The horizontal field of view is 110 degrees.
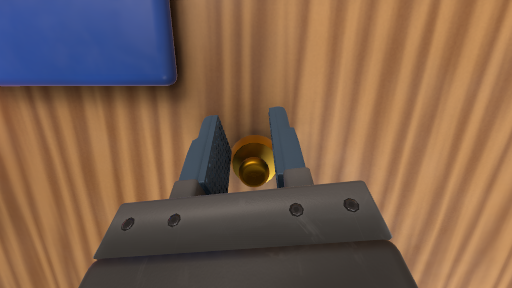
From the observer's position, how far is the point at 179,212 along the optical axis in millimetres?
66

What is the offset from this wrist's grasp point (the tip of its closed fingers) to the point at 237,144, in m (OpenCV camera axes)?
(-0.009, 0.009, 0.015)

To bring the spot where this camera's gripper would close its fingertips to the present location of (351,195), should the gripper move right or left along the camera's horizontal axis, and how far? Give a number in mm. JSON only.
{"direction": "right", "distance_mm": 38}

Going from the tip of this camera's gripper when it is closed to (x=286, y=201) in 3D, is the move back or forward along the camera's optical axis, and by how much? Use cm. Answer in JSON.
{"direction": "back", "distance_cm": 6.8}

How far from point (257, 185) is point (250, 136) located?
4.1 centimetres

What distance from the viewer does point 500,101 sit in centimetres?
14.2

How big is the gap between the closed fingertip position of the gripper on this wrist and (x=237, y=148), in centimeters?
1.9

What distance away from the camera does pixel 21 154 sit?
0.548ft

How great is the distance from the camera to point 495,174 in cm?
15.8

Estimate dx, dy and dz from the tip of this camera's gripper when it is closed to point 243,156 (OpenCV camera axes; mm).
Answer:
(-4, 18, 11)

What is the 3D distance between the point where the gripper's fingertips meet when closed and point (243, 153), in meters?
0.020

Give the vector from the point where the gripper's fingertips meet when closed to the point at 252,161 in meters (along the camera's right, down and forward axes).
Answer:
(0.003, 0.021, -0.008)

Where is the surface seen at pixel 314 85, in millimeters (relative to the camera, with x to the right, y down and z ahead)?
(47, -47, 144)

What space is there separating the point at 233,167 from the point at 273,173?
32 mm

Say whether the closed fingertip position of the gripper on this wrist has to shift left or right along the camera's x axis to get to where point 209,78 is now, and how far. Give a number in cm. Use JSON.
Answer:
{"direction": "left", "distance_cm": 3.2}

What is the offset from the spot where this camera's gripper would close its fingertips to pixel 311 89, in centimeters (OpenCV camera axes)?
(5.0, -3.5, 1.4)

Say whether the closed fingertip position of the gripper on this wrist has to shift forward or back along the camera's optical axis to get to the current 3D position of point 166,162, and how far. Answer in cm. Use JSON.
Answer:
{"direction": "forward", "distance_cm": 3.4}

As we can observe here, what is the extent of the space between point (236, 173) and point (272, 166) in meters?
0.030

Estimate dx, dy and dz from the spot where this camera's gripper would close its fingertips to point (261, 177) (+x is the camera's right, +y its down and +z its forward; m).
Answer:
(0.009, 0.032, -0.007)

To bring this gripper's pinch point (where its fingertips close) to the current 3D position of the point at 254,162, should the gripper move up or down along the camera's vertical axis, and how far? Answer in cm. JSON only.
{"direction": "down", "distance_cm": 2.1}
